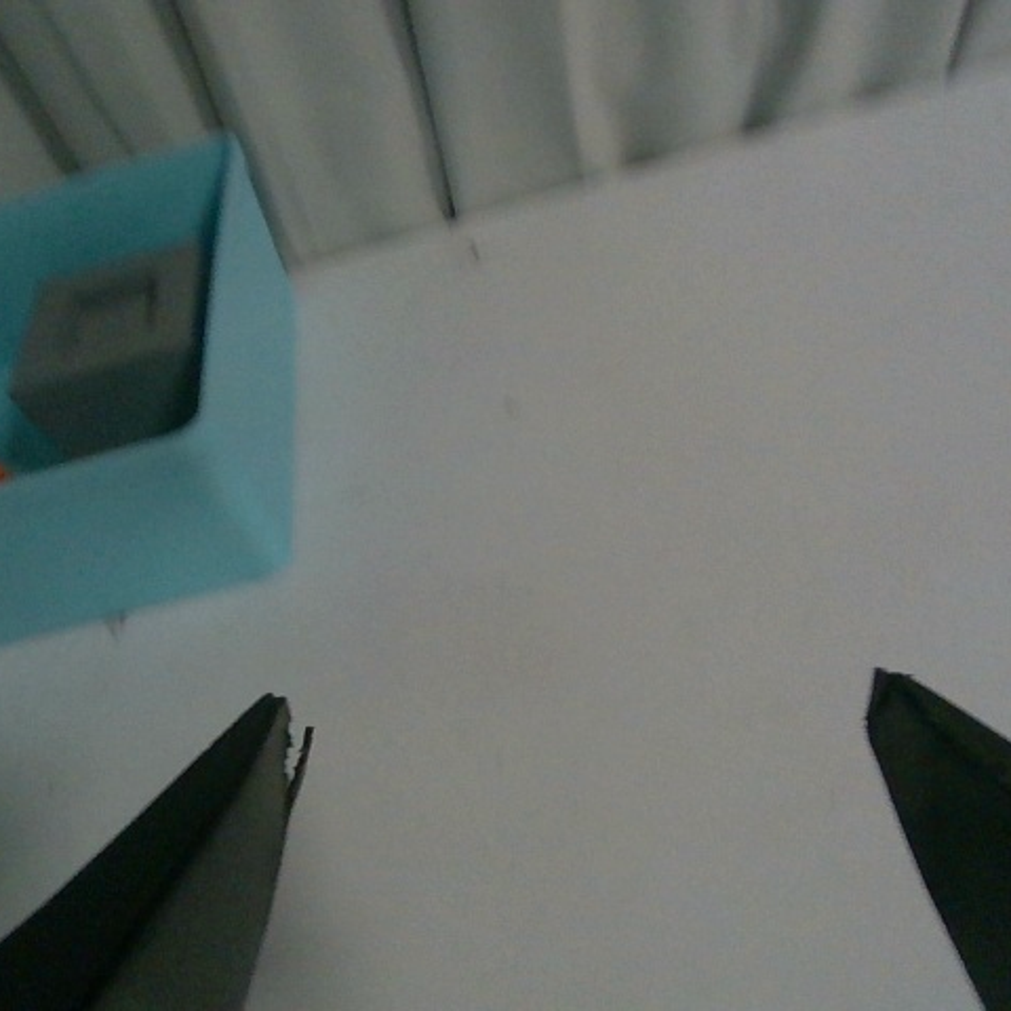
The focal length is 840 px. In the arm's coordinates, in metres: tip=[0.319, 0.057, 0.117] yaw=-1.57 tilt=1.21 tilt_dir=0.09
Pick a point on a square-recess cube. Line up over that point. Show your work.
Square-recess cube: pixel (114, 350)
Going straight down, the gripper lands at: (660, 997)
Offset right in the image ~ -0.212 m
Offset up in the image ~ 0.255 m
Image right, in the arm's axes = (cos(yaw), sin(yaw)) = (cos(-1.57), sin(-1.57)) = (0.001, -1.000)
Image up, in the arm's axes = (-sin(yaw), cos(yaw)) = (1.000, 0.001)
Move = offset right * image right + offset up * image up = -0.212 * (0.001, -1.000) + 0.255 * (1.000, 0.001) = (0.255, 0.212) m
New position = tip + move = (0.319, 0.057) + (0.255, 0.212) = (0.574, 0.269) m
Distance to move = sqrt(0.255**2 + 0.212**2) = 0.332 m
Lined up to begin with (within 0.02 m)? 0.332 >= 0.02, so no
